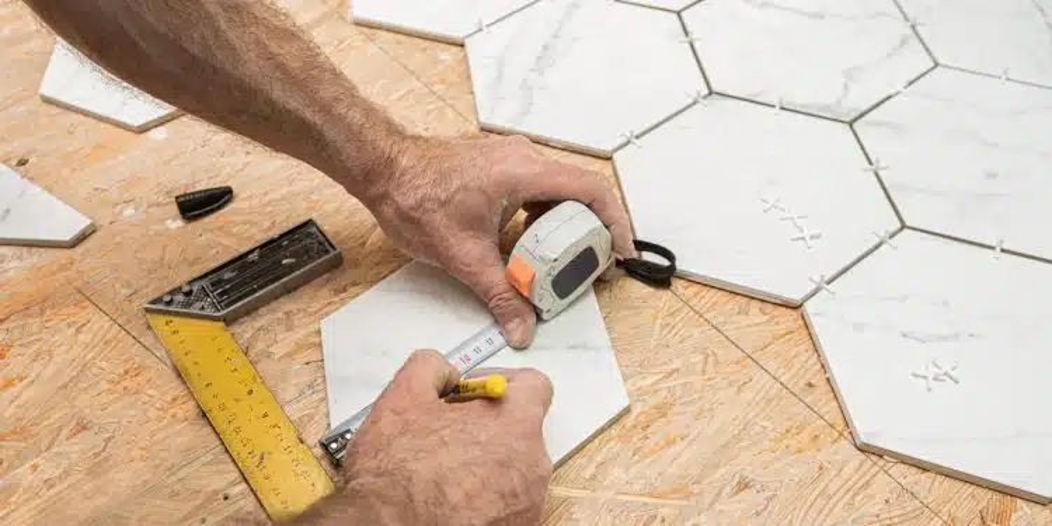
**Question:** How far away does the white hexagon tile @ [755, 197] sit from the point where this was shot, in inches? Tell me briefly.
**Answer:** About 29.0 inches.

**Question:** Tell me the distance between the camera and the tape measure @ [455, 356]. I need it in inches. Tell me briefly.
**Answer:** Looks like 26.4 inches.

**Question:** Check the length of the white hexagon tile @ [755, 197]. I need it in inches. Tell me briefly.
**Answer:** 8.0 inches end to end.

